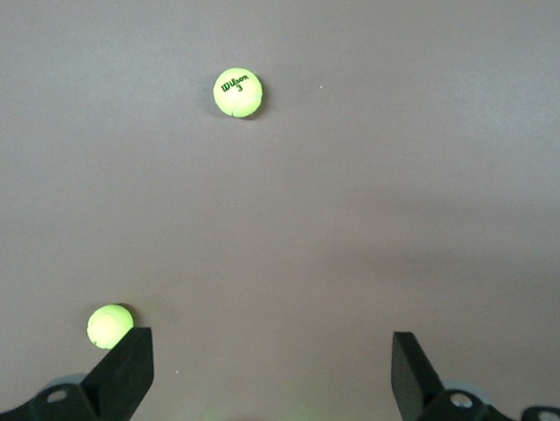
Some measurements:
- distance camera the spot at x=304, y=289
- Approximately 67 cm
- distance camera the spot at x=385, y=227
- Approximately 65 cm
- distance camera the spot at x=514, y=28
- Approximately 58 cm
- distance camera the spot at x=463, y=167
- Approximately 63 cm
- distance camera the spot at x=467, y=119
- Approximately 61 cm
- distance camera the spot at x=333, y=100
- Approximately 62 cm
